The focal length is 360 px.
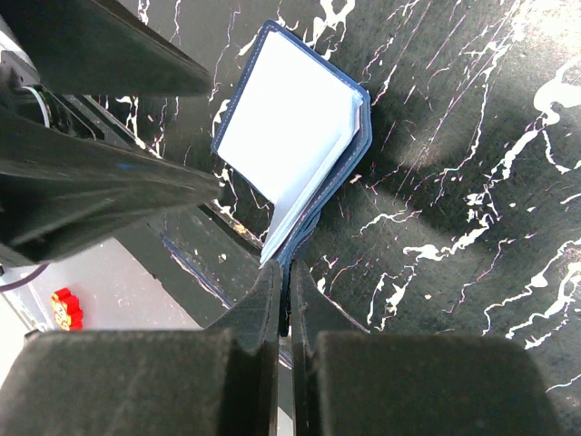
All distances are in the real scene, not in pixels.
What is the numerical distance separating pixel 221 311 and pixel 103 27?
25.7 centimetres

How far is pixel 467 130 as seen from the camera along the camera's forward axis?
0.604ft

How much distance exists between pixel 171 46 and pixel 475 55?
14.6cm

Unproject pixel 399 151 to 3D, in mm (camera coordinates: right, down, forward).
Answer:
(63, -41, 206)

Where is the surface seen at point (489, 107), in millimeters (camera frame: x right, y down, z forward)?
(99, -57, 176)

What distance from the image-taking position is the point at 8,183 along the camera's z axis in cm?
11.7

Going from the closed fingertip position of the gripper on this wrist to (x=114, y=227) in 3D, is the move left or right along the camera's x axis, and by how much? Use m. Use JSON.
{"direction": "left", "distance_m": 0.072}

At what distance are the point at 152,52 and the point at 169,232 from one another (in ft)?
0.734

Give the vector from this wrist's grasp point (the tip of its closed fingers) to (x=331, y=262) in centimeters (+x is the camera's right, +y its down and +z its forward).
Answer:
(3.1, 0.9, 10.6)

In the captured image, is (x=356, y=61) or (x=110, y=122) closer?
(x=356, y=61)

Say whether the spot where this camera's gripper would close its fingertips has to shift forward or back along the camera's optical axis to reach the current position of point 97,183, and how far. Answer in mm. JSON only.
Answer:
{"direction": "back", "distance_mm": 24}

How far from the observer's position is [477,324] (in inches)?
8.28

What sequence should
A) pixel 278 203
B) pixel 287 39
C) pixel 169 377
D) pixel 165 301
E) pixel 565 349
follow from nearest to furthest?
pixel 169 377 → pixel 565 349 → pixel 287 39 → pixel 278 203 → pixel 165 301

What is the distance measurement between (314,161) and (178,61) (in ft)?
0.325

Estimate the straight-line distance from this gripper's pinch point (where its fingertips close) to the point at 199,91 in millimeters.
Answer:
103

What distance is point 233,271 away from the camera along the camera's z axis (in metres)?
0.320

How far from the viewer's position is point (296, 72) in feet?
0.726

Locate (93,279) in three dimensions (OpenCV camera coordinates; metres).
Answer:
(-0.267, 0.078, 0.478)

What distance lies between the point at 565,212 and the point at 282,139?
16.2 cm

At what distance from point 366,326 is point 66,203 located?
0.203m

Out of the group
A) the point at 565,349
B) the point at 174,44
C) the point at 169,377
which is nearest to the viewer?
the point at 169,377

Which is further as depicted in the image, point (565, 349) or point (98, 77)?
point (565, 349)

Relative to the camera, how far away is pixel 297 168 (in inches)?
9.37

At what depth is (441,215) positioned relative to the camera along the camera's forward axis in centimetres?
20.4

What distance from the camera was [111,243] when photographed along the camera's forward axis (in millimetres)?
424

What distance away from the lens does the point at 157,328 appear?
420mm
